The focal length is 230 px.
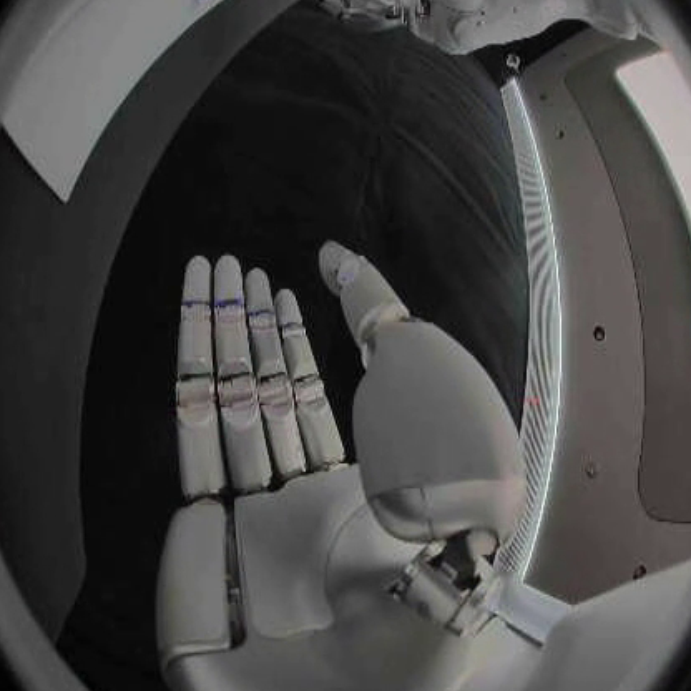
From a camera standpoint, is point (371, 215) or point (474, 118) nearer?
point (371, 215)

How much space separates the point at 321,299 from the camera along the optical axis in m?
0.60

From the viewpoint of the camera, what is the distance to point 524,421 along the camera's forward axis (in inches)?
36.13

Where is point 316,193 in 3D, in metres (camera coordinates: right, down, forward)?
(-0.088, -0.366, 0.612)

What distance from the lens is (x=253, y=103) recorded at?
1.749ft

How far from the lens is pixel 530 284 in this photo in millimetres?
1070

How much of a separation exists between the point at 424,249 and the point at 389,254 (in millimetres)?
164

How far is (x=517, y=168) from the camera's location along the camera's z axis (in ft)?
4.18

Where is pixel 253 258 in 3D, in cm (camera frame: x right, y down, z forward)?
(-23.5, -17.7, 52.7)

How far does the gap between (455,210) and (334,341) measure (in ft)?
2.49

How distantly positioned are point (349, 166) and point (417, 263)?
0.36 m

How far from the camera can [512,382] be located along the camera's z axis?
3.012ft

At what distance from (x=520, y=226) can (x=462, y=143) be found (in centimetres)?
60.6

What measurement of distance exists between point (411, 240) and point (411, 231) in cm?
2.9

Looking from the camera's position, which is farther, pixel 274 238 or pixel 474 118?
pixel 474 118

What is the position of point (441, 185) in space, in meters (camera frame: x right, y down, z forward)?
(0.425, -0.570, 0.844)

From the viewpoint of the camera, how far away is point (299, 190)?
59.1 cm

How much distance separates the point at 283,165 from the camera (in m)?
0.57

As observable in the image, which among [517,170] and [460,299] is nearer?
[460,299]

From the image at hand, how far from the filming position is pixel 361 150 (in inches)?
27.16

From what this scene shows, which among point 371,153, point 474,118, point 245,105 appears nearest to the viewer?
point 245,105

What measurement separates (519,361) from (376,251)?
90.3 centimetres

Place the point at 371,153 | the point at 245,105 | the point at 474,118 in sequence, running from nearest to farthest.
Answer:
the point at 245,105 → the point at 371,153 → the point at 474,118
